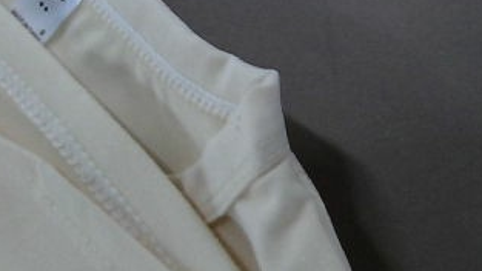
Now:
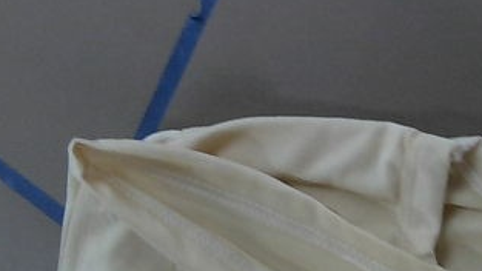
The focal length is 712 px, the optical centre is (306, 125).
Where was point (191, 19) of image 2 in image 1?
out of view
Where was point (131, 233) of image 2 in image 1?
out of view
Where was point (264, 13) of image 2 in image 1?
out of view
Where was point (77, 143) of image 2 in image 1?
out of view
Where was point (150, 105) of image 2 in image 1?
out of view
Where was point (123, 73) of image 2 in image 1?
out of view
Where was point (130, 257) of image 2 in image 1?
out of view
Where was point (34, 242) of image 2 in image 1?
out of view
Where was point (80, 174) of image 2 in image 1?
out of view
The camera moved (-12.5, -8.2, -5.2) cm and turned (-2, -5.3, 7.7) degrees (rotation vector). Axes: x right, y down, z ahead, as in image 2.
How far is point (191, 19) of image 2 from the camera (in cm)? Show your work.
Match in image 1: out of view, so can't triangulate
Depth by eye: about 33.0 cm
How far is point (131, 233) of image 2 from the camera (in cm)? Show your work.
Match in image 1: out of view, so can't triangulate
Depth by eye: about 30.2 cm
